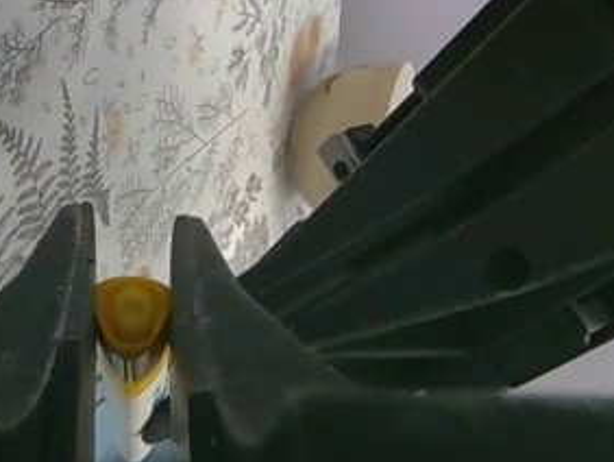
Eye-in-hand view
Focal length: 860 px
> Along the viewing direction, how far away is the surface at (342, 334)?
18.2 centimeters
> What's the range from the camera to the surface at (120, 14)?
29.4 centimeters
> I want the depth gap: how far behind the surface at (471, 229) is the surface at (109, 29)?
11.0 centimeters
